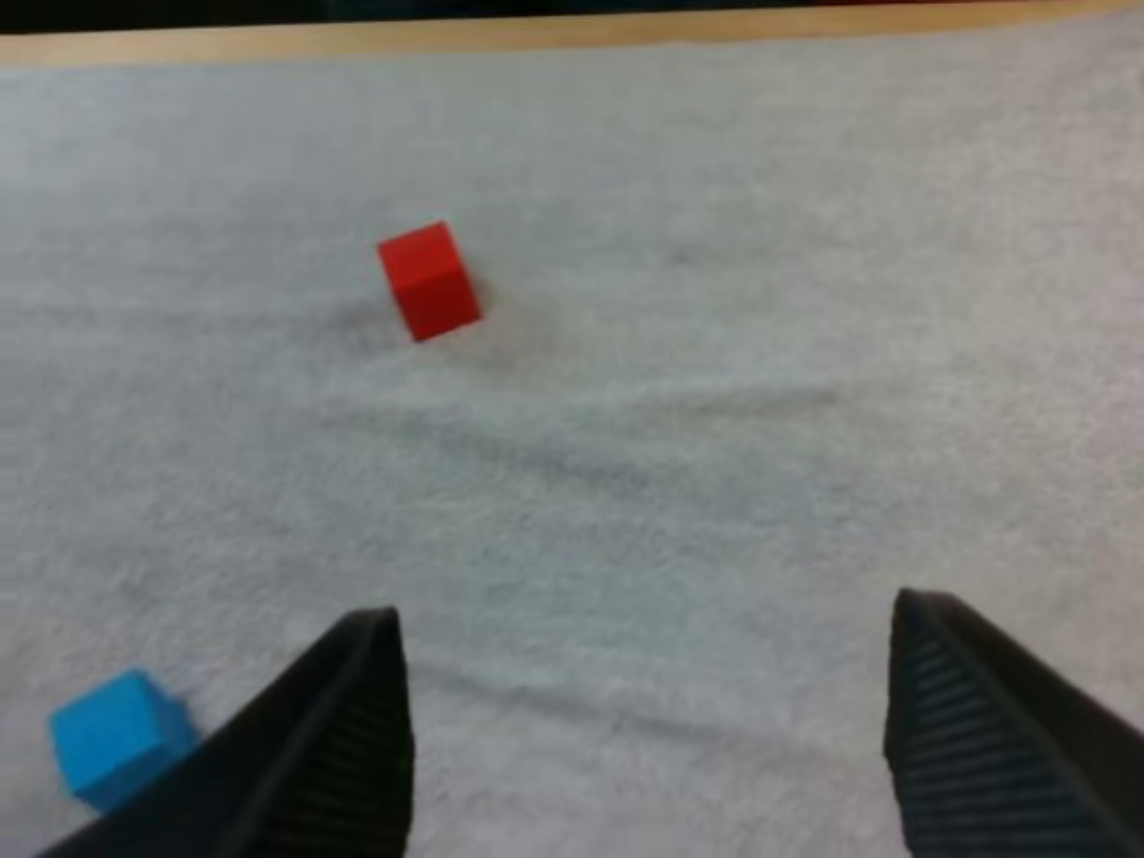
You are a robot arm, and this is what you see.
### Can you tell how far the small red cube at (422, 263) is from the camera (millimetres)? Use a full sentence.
The camera is separated from the small red cube at (422, 263) by 555 millimetres.

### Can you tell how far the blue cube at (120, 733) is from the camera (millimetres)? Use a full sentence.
The camera is separated from the blue cube at (120, 733) by 421 millimetres.

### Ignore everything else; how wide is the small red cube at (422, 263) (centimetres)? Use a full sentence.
The width of the small red cube at (422, 263) is 3.8 centimetres.

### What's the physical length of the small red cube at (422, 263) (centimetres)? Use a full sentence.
The estimated length of the small red cube at (422, 263) is 5.4 centimetres.

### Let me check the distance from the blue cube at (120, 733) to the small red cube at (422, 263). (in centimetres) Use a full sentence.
The Euclidean distance from the blue cube at (120, 733) to the small red cube at (422, 263) measures 26.2 centimetres.

